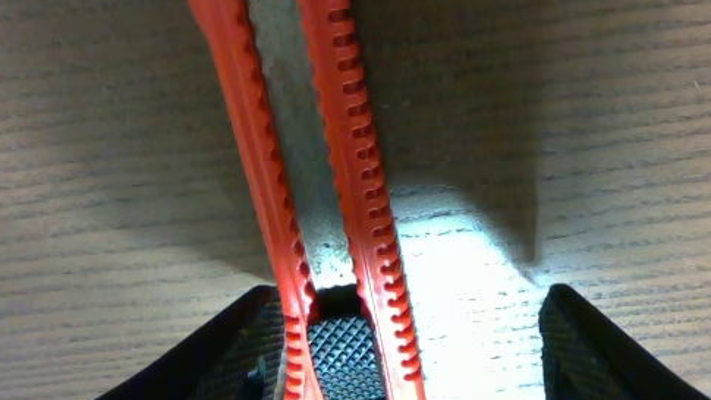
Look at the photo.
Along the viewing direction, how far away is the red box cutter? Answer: 8.4 cm
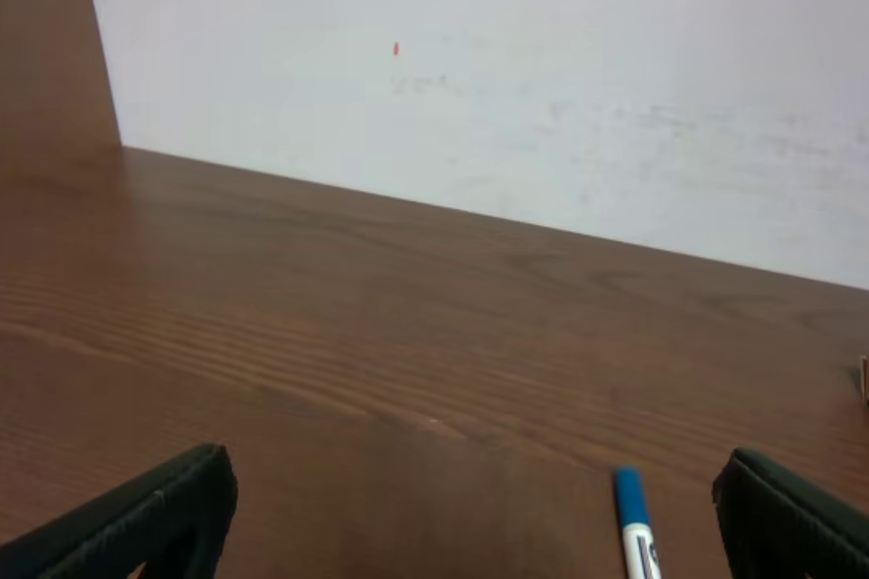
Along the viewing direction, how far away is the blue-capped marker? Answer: 26.1 cm
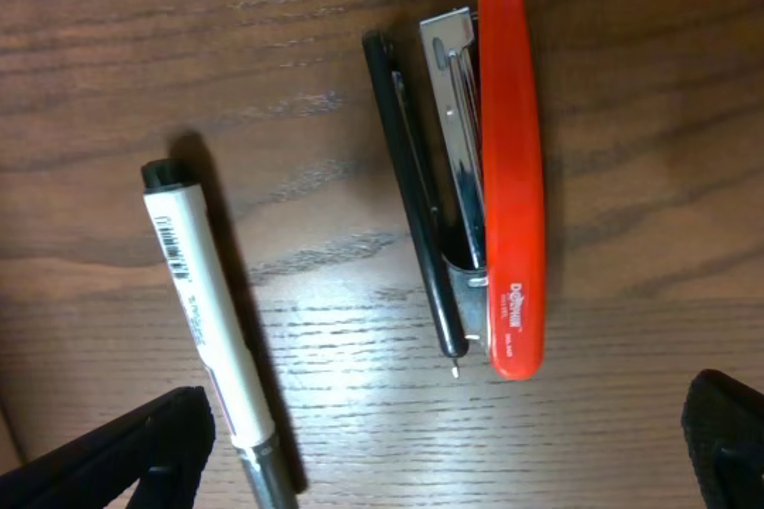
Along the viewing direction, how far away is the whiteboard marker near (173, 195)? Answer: 13.4 cm
